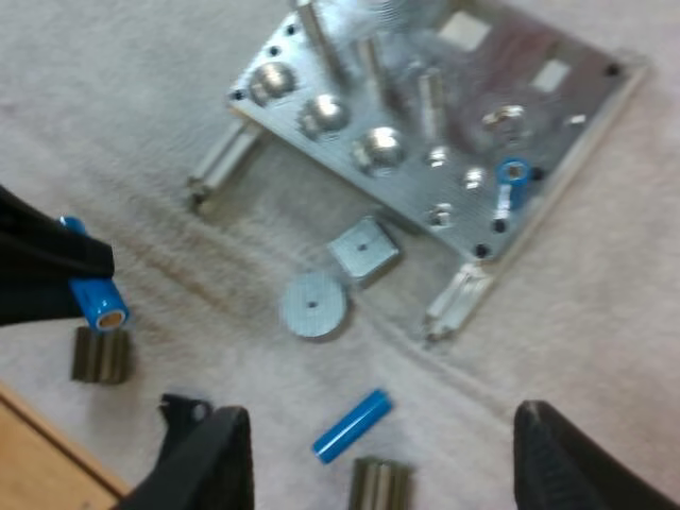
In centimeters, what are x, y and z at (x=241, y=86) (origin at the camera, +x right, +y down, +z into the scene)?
(-8.3, -13.9, 50.6)

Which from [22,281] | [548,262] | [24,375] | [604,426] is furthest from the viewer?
[24,375]

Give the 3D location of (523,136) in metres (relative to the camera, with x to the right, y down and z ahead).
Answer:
(0.123, -0.090, 0.456)

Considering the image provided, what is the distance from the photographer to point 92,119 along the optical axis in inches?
23.10

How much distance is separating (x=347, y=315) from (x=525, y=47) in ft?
0.78

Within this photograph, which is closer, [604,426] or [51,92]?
[604,426]

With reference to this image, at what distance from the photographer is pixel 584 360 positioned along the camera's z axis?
1.515 ft

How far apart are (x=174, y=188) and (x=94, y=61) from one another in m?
0.16

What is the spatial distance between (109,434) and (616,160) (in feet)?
1.46

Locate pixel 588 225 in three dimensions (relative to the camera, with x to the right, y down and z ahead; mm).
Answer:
(180, -30, 488)

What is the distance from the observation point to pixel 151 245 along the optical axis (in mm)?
543

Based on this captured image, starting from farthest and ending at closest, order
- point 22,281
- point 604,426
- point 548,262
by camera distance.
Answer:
1. point 548,262
2. point 604,426
3. point 22,281

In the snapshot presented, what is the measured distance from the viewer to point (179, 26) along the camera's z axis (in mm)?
601

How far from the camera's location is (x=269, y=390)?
49.4 cm

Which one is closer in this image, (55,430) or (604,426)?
(604,426)

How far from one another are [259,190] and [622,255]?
28.8 cm

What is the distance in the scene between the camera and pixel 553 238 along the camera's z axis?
1.608 ft

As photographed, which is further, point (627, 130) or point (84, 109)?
point (84, 109)

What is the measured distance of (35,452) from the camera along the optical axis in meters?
0.51

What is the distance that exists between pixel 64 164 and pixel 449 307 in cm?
36.4

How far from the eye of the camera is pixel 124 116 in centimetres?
58.3

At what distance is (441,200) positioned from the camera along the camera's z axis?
45.2cm

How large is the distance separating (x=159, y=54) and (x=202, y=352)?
0.920 ft
